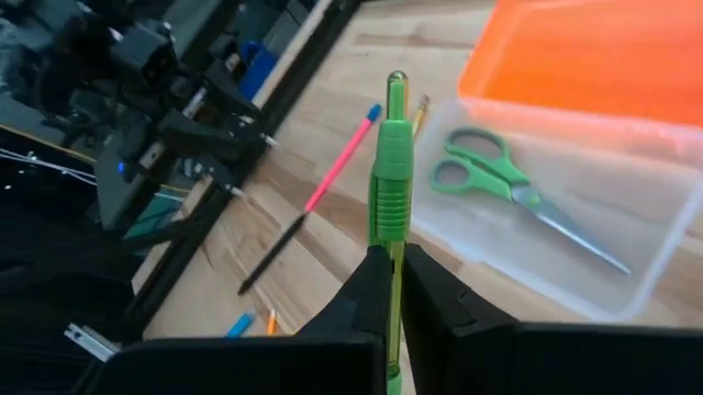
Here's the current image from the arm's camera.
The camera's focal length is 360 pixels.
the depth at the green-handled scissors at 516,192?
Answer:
29.6 centimeters.
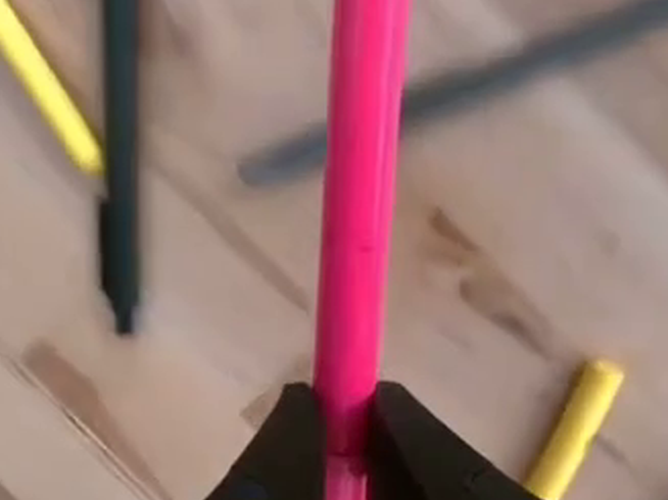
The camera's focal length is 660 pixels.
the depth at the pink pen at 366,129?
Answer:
8.8 centimeters.
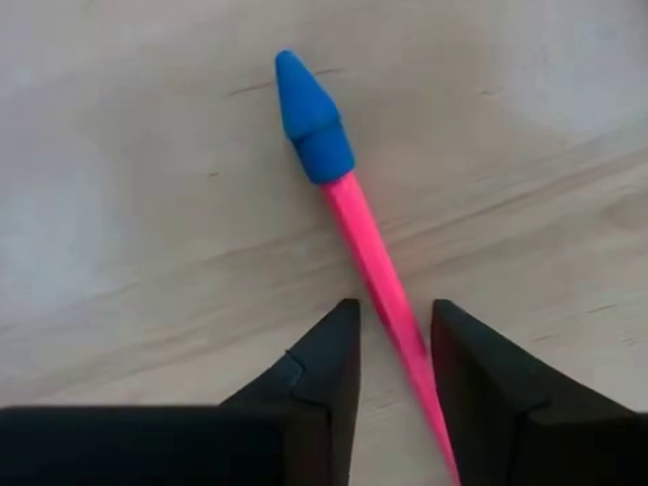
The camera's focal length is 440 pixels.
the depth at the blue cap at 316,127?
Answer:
7.5 centimeters.
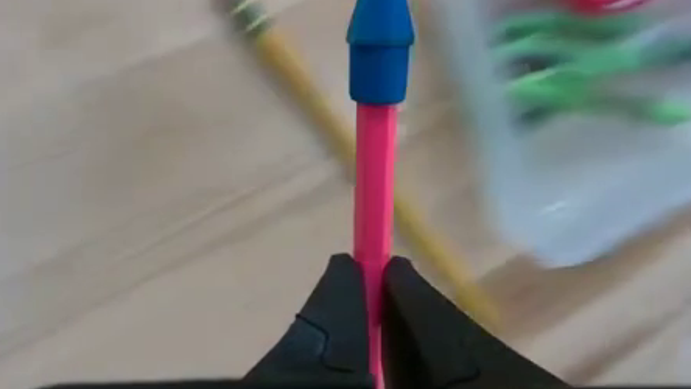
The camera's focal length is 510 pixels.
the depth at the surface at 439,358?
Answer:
6.5 centimeters.
